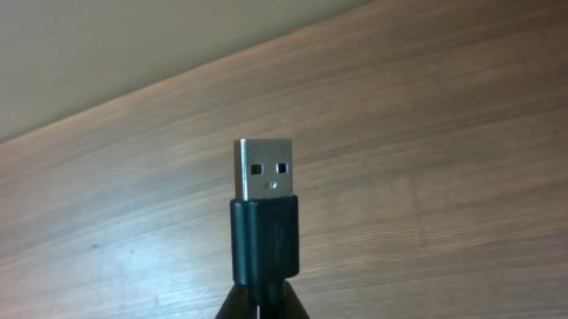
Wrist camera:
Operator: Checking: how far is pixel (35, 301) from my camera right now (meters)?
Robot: About 0.606 m
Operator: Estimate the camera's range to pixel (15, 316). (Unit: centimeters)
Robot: About 61.0 cm
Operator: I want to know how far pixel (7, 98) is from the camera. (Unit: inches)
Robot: About 26.1 in
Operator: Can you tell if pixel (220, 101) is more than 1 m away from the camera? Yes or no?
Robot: No
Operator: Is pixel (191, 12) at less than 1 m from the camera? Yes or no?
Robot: Yes
